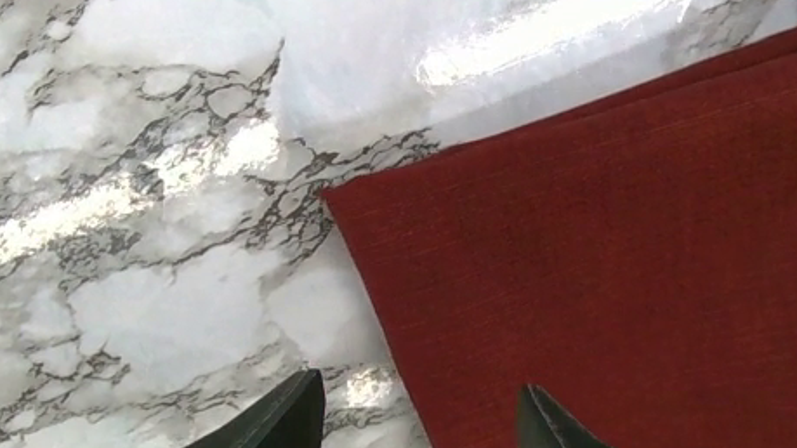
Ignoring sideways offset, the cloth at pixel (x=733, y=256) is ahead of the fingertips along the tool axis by seventy-eight millimetres.
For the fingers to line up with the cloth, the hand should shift one hundred three millimetres right.
